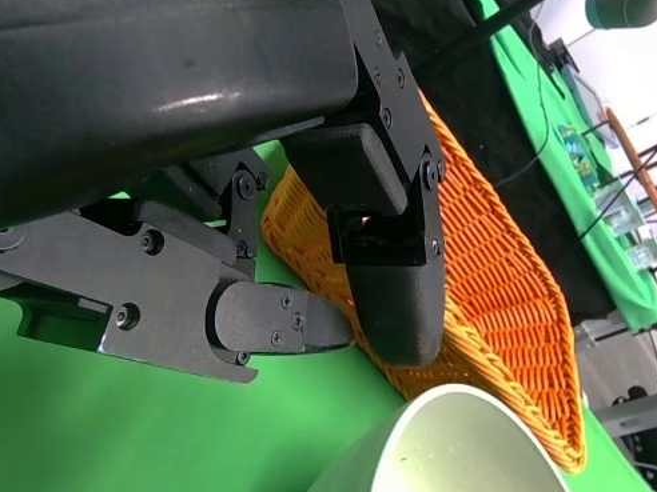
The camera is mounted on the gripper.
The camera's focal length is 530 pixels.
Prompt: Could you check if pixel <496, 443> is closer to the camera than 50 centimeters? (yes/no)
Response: yes

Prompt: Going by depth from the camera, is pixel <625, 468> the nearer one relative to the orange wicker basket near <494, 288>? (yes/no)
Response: no

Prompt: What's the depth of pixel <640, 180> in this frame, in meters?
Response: ~1.012 meters

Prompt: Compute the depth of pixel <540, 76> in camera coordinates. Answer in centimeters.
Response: ~97.1 centimeters

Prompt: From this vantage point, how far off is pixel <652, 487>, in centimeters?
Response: ~165.6 centimeters

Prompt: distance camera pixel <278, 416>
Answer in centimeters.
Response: ~27.6 centimeters

